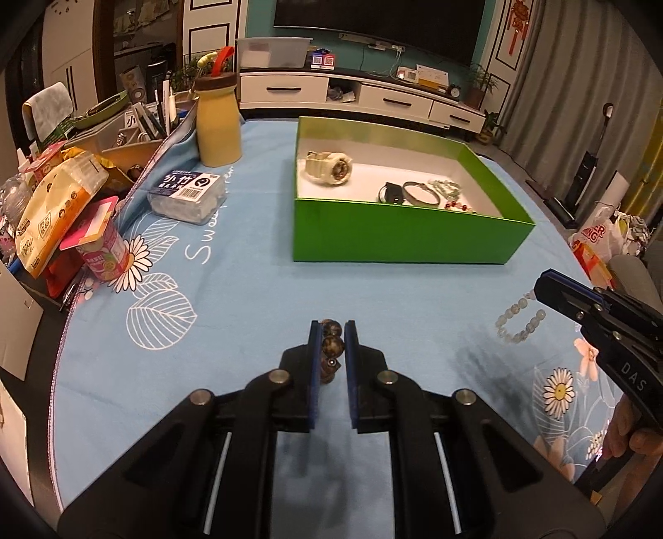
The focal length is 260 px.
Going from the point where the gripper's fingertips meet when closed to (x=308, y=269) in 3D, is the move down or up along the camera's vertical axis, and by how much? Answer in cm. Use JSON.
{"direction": "up", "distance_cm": 2.9}

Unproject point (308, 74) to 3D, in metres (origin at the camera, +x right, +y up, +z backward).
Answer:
(-0.154, 1.243, -1.346)

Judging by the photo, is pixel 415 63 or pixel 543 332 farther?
pixel 415 63

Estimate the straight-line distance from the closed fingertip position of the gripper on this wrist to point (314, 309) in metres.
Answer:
0.08

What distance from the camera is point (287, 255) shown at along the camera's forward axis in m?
0.24

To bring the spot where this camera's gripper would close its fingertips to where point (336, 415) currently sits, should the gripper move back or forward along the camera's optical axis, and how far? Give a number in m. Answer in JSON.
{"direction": "forward", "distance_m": 0.026}

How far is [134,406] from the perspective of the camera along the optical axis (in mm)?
128

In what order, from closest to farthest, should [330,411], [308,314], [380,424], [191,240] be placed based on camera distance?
[380,424], [330,411], [308,314], [191,240]

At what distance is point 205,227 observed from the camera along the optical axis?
0.836ft

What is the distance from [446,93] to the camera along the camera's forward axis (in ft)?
5.45

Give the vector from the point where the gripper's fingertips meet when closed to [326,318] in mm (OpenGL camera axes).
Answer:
(-4, -11, -77)

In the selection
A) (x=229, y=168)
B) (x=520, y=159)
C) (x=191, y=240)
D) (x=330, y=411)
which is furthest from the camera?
(x=520, y=159)

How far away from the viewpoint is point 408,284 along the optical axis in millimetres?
241

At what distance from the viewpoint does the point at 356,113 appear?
5.495ft

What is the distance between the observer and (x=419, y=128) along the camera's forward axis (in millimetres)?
1828

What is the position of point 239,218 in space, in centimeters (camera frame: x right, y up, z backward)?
(-10.2, 4.9, -26.9)

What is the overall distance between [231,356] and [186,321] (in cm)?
5.1

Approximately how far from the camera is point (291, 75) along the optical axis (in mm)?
1325

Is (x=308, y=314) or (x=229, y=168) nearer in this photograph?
(x=308, y=314)

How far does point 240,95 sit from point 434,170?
63.63 inches

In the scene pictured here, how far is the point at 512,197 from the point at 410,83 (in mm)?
1892

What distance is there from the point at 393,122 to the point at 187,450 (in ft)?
7.04

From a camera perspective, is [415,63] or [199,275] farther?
[415,63]

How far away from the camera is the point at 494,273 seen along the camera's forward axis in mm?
269

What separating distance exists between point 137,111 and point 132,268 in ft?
0.85

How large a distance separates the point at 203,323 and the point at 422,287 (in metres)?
0.20

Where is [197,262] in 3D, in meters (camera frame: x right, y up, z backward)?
(-0.130, 0.000, -0.223)
